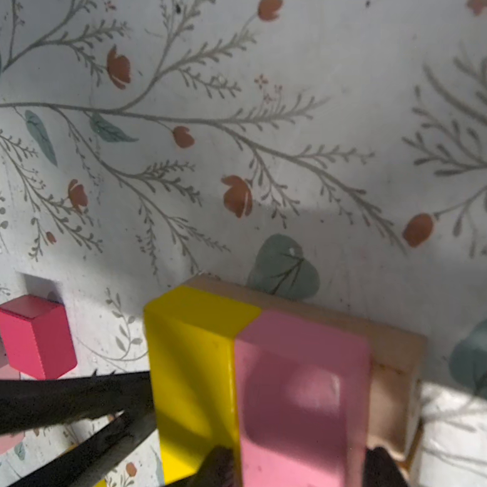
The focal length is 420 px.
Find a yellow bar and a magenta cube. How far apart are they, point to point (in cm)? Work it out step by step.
Yellow bar: pixel (197, 321), depth ~ 10.4 cm
Magenta cube: pixel (34, 326), depth ~ 17.7 cm
Difference across the image ~ 8.8 cm
Depth difference = 17.7 - 10.4 = 7.3 cm
Total distance = sqrt(difference across the image**2 + depth difference**2) = sqrt(8.8**2 + 7.3**2) = 11.4 cm
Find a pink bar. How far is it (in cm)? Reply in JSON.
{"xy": [302, 362], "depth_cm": 8.8}
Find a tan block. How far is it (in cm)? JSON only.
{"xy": [397, 347], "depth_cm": 10.1}
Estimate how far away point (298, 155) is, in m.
0.109
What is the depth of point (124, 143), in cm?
14.0
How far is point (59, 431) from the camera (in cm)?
22.4
